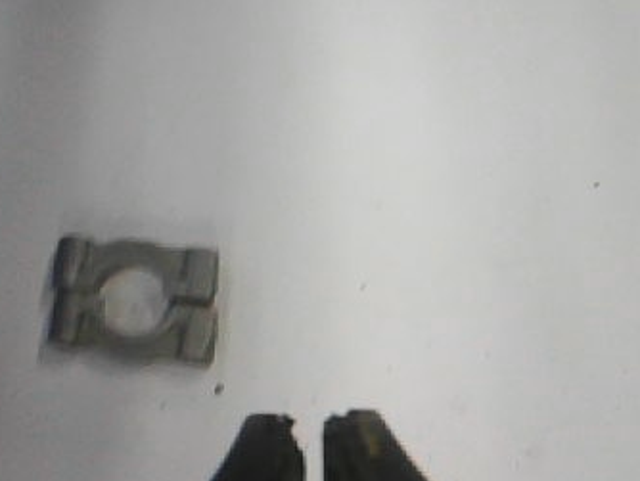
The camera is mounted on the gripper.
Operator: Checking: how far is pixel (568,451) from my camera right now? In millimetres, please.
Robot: About 306 mm
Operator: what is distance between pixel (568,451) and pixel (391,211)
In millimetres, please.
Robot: About 99 mm
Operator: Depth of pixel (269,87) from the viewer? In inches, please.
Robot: About 13.6 in
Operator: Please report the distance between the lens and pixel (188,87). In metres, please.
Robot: About 0.344 m
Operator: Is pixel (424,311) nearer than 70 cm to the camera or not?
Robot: Yes
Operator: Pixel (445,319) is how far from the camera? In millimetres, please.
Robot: About 319 mm
